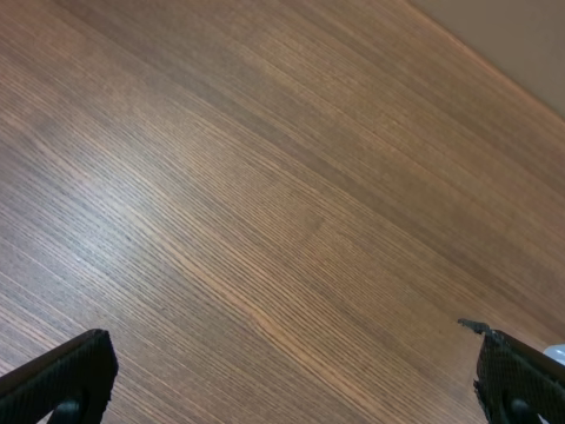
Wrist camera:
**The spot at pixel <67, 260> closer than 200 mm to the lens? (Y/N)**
N.

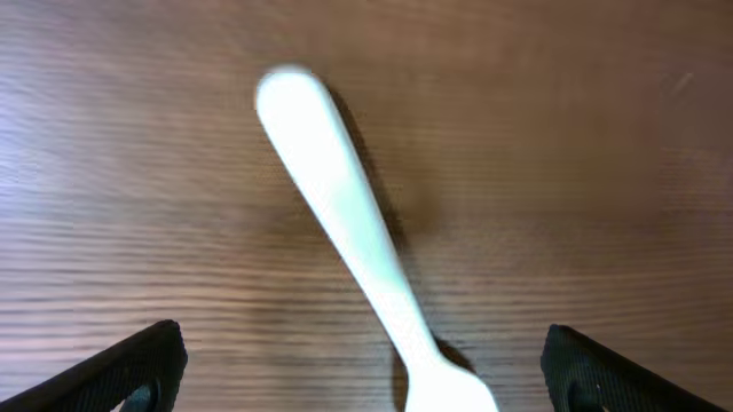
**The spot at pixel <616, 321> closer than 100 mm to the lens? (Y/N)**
N.

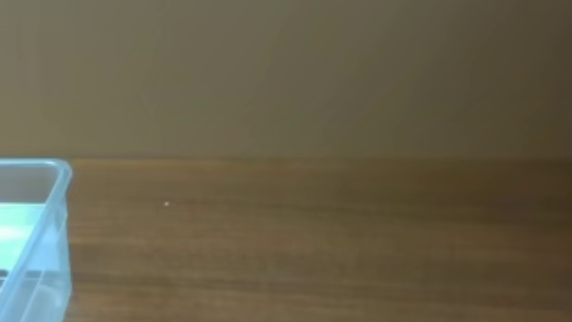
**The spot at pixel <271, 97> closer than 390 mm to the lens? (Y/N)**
N.

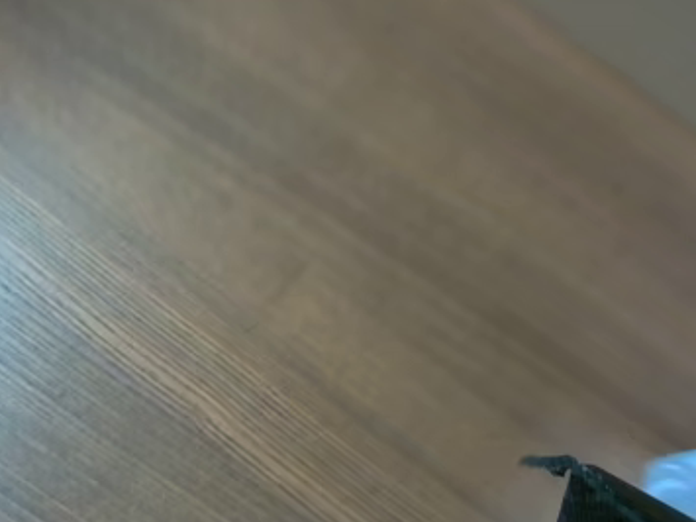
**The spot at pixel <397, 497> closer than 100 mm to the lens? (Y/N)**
N.

